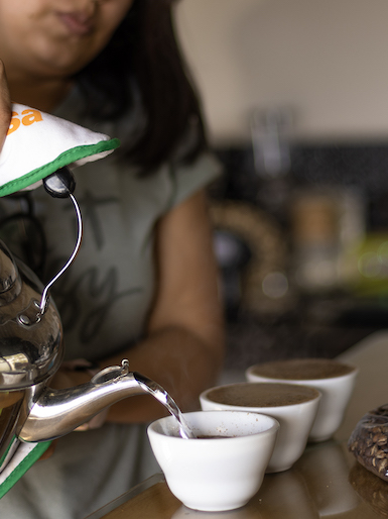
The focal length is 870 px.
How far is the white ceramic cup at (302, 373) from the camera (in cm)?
84.9
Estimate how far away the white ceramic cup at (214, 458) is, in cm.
66.4
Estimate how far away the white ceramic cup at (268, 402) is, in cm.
75.6
